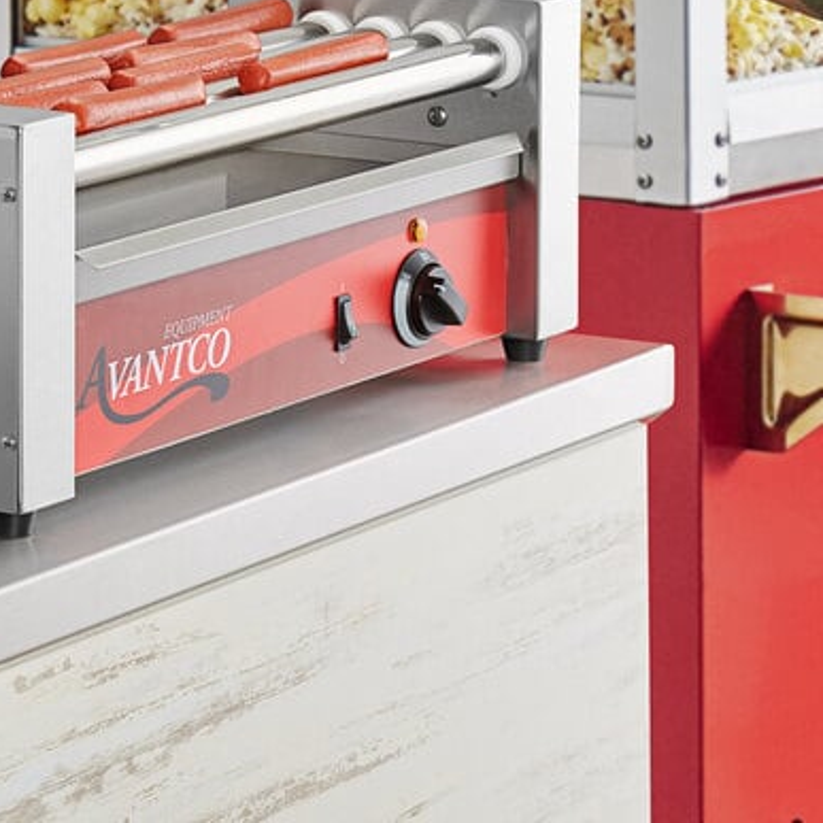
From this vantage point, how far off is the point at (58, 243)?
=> approximately 204.5 centimetres
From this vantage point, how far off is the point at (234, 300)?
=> approximately 219.3 centimetres
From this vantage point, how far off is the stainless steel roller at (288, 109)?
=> approximately 223.0 centimetres
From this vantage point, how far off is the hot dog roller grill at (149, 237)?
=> approximately 214.8 centimetres
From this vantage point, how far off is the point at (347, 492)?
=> approximately 219.4 centimetres
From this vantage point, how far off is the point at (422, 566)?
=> approximately 226.0 centimetres
